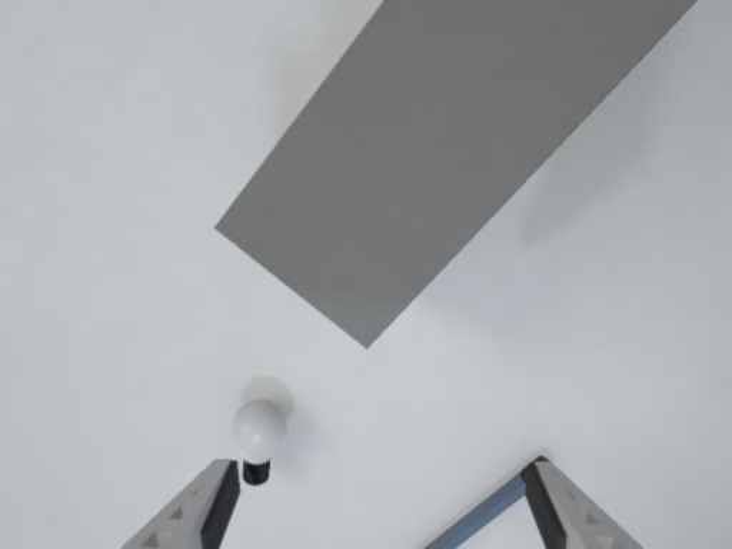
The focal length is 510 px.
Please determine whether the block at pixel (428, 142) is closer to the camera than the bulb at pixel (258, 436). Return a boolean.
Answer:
True
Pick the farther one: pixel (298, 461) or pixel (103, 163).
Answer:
Pixel (298, 461).
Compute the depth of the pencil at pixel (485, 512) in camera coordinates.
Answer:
23 cm.
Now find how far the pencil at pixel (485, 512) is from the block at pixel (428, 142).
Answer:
18 cm.
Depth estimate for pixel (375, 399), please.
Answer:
22 cm.
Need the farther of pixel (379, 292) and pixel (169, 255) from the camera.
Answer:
Pixel (169, 255).
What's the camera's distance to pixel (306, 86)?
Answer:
19 cm.
